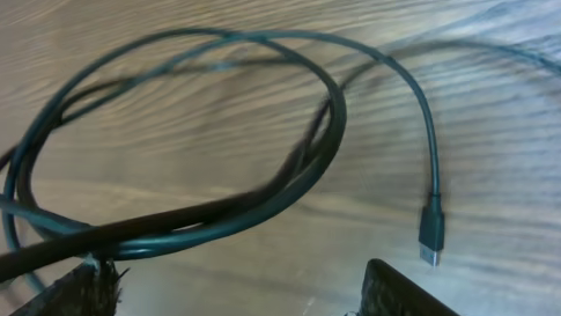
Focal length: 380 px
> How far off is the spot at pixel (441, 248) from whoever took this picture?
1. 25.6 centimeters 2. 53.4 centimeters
1
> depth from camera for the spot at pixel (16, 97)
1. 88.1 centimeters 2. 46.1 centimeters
2
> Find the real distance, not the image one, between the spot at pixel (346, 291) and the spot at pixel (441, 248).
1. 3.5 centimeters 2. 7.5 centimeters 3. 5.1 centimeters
2
